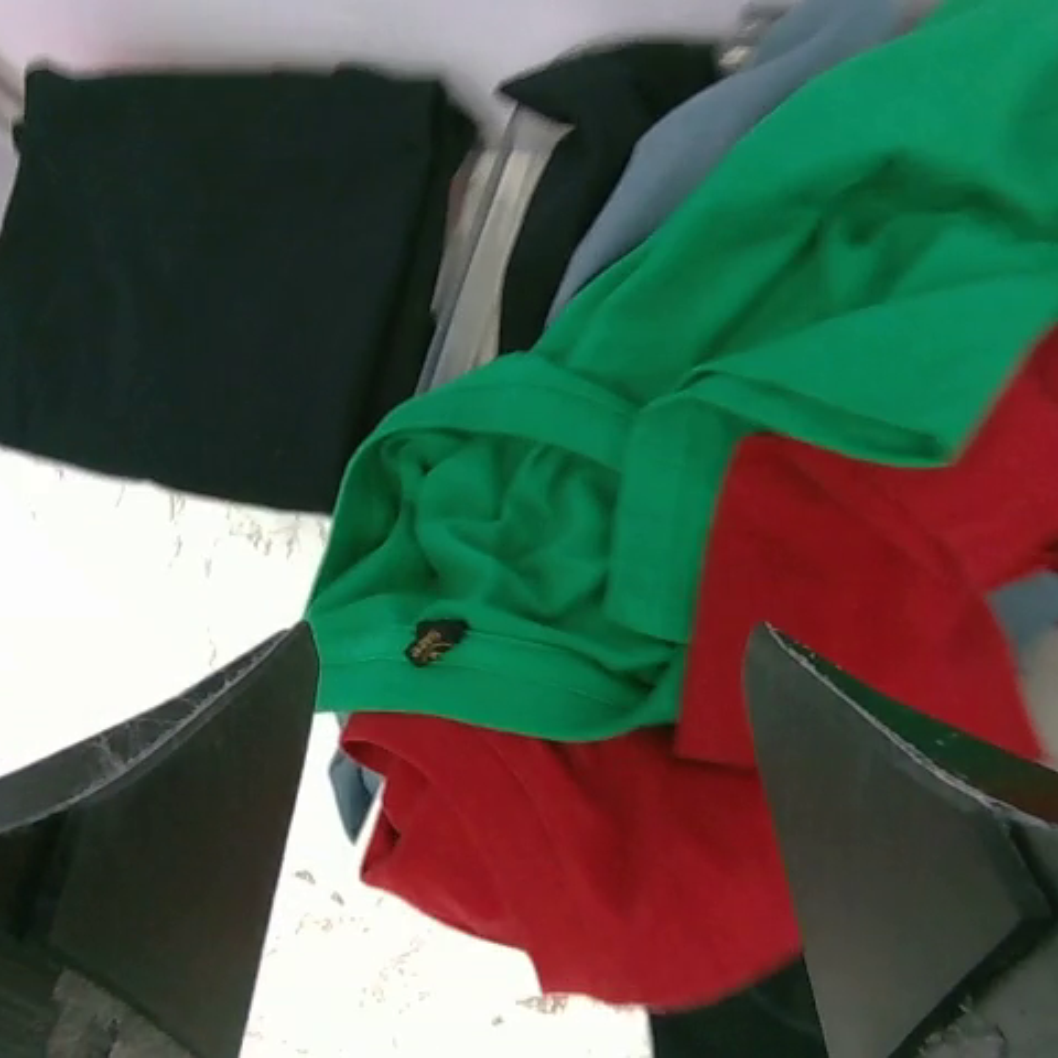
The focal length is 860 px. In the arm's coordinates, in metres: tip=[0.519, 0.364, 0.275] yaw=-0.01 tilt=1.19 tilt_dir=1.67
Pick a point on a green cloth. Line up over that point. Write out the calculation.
Green cloth: at (867, 265)
Going straight down, the gripper lands at: (622, 709)
Error right in the picture ≈ 0.082 m
Error up in the picture ≈ 0.133 m
Picture right, in the arm's axes = (cos(yaw), sin(yaw)) = (cos(-0.01), sin(-0.01)) = (1.000, -0.010)
Picture up, in the arm's axes = (-sin(yaw), cos(yaw)) = (0.010, 1.000)
Move = error right × picture right + error up × picture up = 0.082 × (1.000, -0.010) + 0.133 × (0.010, 1.000) = (0.083, 0.132) m
New position = tip + move = (0.519, 0.364) + (0.083, 0.132) = (0.602, 0.496) m
Distance to move = √(0.083² + 0.132²) = 0.156 m
Already lined up (within 0.02 m)? 0.156 ≥ 0.02, so no
